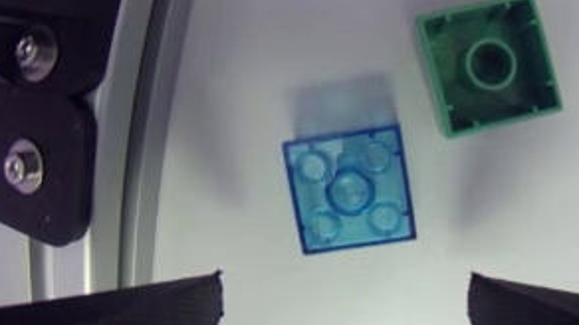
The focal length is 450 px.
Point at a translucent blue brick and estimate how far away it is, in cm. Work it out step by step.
Position in the image: (349, 171)
Edges: (292, 198), (408, 181)
Size in the image = √((408 - 292)² + (198 - 181)²) = 117 px
Real size ≈ 3.1 cm
Depth = focal length × real size / size in the image = 450 × 3.1 / 117 = 11.9 cm
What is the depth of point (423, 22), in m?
0.106
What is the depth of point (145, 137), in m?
0.125
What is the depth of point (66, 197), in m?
0.097
